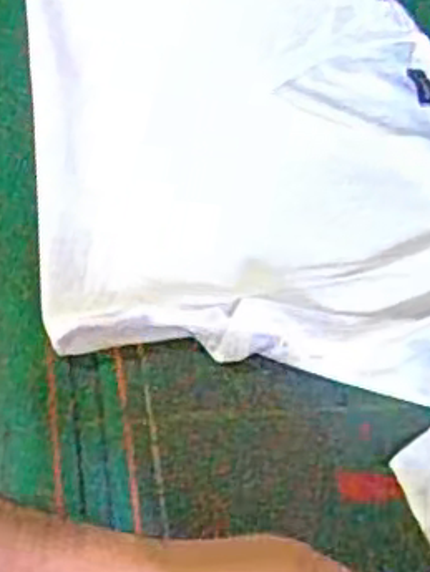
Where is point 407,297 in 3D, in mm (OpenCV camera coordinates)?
(138, 7, 708)

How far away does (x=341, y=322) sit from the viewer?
688 millimetres

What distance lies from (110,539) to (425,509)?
0.230 m

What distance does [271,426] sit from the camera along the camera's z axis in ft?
2.122

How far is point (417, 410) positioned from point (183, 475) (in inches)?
6.45

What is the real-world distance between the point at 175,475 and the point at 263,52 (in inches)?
17.40

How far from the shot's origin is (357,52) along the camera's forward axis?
35.00 inches

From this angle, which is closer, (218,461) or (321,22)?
(218,461)

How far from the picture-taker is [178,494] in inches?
24.11

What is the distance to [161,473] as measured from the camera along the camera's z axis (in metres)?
0.618

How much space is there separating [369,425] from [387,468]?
0.103 feet

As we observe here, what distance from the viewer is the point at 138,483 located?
2.005 feet

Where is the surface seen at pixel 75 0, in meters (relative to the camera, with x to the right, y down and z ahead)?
(-0.139, -0.284, 0.929)

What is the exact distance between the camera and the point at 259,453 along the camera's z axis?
2.082ft

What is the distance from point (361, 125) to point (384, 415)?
0.930 ft

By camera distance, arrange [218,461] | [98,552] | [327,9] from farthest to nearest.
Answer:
[327,9] > [218,461] > [98,552]

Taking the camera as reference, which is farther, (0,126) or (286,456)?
(0,126)

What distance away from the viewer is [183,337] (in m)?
0.673

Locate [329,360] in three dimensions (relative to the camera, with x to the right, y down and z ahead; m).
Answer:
(0.078, 0.050, 0.673)

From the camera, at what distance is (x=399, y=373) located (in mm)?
674

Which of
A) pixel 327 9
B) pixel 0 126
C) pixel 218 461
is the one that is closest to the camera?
pixel 218 461

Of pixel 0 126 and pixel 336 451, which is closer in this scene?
pixel 336 451

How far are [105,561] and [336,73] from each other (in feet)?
1.774
